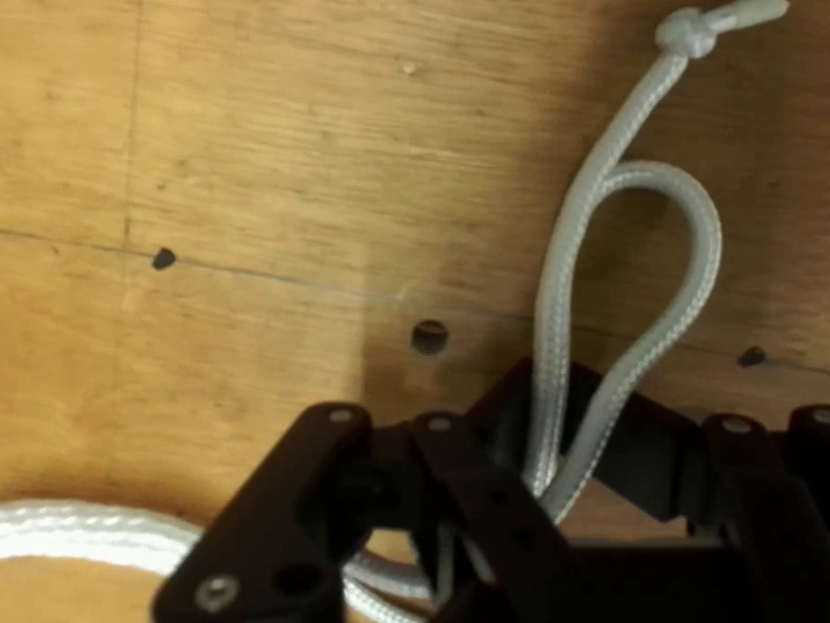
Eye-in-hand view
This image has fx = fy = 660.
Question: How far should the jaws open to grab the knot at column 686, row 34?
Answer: 1.2 cm.

